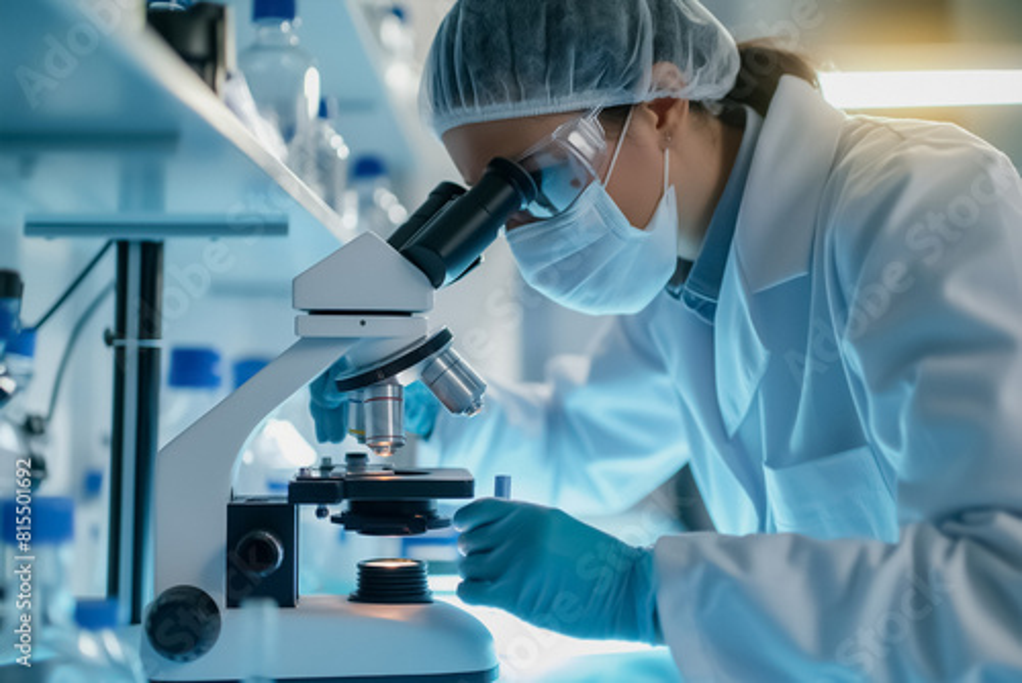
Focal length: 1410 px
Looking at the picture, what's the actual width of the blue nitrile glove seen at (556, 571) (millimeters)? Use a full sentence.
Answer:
A gripper closing on the blue nitrile glove seen at (556, 571) needs an opening of about 81 mm.
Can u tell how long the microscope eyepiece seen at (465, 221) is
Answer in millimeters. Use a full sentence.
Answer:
The estimate for the length of the microscope eyepiece seen at (465, 221) is 103 mm.
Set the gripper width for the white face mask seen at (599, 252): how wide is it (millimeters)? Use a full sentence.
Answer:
The white face mask seen at (599, 252) is roughly 170 mm across.
